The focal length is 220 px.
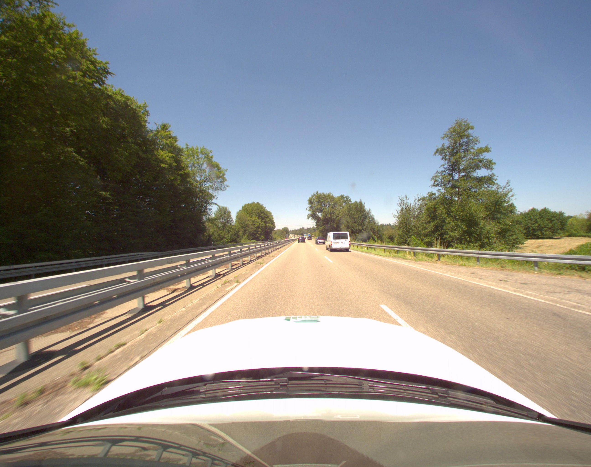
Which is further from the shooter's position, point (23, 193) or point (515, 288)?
point (23, 193)

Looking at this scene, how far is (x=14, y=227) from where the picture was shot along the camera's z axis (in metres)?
12.6

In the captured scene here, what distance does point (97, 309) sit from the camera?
11.2 ft

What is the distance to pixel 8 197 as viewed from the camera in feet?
39.4

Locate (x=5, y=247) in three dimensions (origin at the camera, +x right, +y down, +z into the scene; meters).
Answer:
(-15.54, 0.79, 11.67)

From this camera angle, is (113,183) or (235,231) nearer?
(113,183)

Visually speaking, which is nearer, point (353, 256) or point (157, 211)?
point (353, 256)

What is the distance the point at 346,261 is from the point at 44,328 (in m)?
12.5

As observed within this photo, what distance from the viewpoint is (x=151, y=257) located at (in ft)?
66.0

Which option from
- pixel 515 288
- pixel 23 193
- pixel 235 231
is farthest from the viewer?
pixel 235 231

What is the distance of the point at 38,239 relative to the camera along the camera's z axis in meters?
12.9

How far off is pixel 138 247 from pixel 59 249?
6.29 m

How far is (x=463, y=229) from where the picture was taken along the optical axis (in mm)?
18606

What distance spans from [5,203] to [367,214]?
4534 cm

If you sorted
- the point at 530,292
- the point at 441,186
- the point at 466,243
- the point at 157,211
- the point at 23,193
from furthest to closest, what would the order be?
the point at 441,186
the point at 157,211
the point at 466,243
the point at 23,193
the point at 530,292

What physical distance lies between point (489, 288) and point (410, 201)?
23.1 metres

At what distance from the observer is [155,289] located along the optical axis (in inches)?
188

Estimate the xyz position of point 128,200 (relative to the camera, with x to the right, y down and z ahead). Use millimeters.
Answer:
(-14445, -2611, 18675)

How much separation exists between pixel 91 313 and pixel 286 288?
168 inches

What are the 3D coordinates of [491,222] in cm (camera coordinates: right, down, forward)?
(1576, -76, 1820)

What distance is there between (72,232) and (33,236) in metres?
2.97

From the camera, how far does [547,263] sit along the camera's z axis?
32.4 feet

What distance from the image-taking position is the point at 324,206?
248 ft
